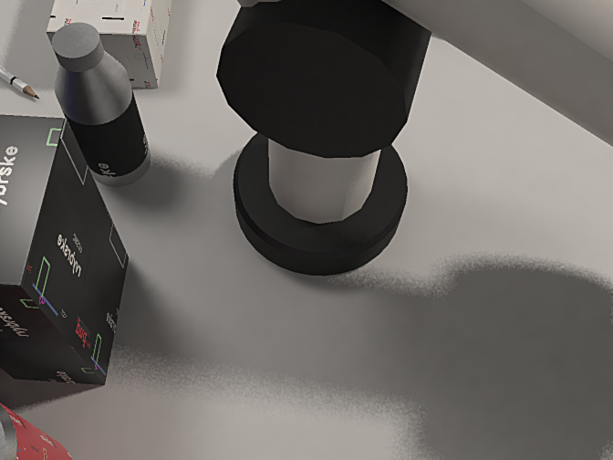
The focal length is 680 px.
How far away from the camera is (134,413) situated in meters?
0.451

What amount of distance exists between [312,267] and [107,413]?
172mm

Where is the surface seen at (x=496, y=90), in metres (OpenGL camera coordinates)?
(0.163, 0.120, -0.592)

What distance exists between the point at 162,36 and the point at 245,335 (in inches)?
11.02

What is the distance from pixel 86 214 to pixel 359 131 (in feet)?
0.553

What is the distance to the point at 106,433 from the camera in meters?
0.444

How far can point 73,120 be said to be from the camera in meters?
0.460

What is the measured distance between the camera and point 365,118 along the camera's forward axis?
13.42 inches

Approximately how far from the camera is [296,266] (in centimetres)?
49.1

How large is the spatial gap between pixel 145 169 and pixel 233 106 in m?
0.195

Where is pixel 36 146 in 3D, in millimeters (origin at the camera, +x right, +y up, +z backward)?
(-138, 43, -343)

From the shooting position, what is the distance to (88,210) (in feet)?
1.307

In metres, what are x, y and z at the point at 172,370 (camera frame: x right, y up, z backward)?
(-0.093, -0.097, -0.466)

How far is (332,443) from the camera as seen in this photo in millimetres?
448

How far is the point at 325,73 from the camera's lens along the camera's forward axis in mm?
321

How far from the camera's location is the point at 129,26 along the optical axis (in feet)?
1.724

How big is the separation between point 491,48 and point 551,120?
12.15 inches
